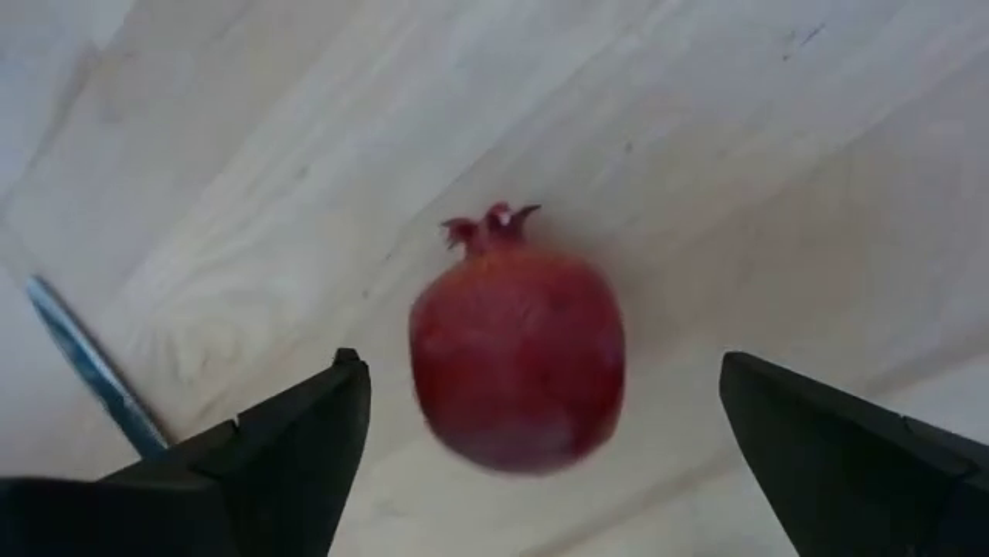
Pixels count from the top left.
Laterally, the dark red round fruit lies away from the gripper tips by 0.6 centimeters left.
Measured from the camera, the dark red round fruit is 9.0 centimeters away.
